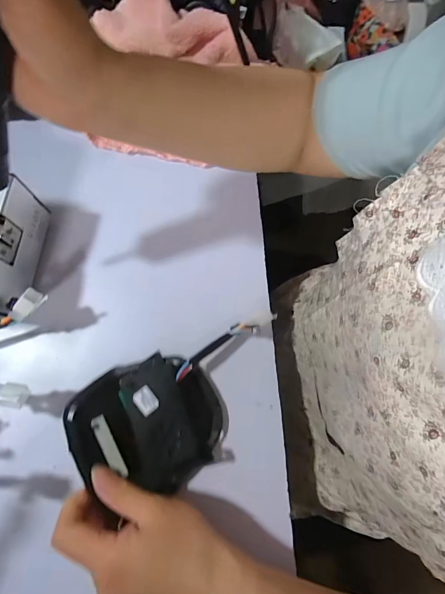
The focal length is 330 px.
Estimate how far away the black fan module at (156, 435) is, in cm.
30.8
